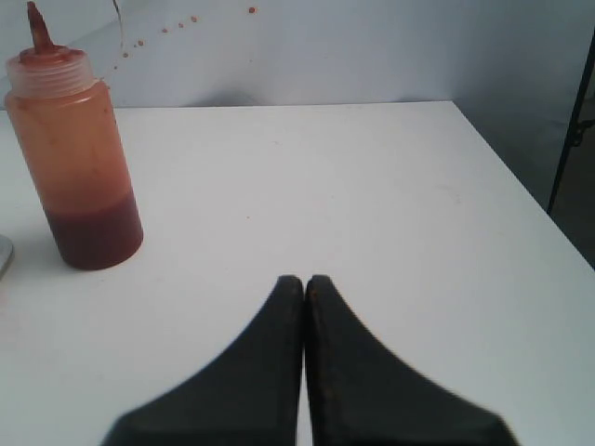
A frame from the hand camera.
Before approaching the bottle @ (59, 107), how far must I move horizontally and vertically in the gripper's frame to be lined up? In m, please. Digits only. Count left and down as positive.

[0.173, -0.022]

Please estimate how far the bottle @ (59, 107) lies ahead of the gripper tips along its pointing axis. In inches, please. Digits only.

9.6

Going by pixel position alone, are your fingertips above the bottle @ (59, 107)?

no

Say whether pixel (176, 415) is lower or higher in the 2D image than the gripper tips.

lower

